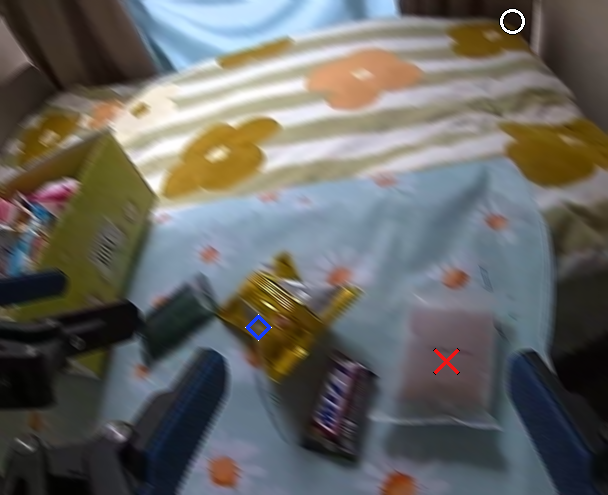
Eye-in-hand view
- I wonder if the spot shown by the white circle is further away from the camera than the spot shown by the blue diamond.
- yes
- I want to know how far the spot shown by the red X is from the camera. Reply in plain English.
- Approximately 8.5 inches.
